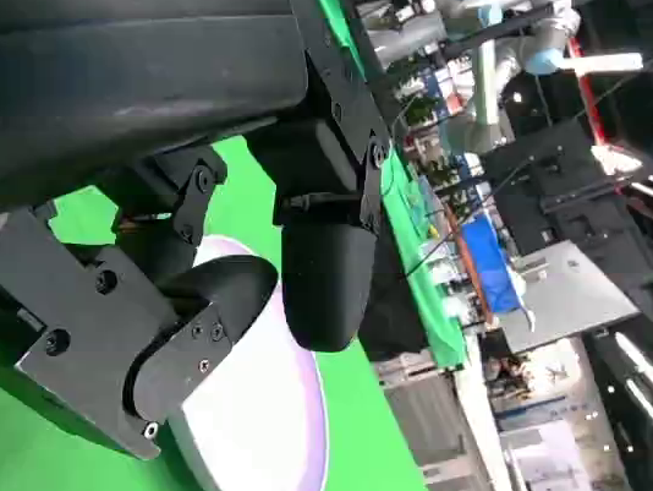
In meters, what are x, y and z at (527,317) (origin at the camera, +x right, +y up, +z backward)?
(0.548, -0.197, -1.324)

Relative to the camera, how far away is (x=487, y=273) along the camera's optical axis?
4.050 ft

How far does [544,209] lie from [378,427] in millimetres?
2017

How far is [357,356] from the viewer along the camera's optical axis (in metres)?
0.650

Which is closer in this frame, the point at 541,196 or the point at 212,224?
the point at 212,224

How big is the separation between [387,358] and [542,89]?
231.03 inches

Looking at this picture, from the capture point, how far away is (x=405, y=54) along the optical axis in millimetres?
1458

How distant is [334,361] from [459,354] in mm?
662

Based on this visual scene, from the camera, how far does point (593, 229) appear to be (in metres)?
2.222

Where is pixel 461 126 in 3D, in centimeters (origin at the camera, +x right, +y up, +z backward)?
(45.0, 39.8, -160.9)

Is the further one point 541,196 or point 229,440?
point 541,196

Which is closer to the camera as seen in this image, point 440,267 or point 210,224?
point 210,224

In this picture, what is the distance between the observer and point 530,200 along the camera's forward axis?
7.923 ft

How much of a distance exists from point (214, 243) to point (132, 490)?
15.5 cm

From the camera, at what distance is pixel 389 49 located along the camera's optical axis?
1435 mm

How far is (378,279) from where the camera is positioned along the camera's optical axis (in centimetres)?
109.8

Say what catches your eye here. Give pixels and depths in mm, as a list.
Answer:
- grey panel (568, 294): 1481 mm

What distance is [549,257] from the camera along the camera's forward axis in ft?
5.662
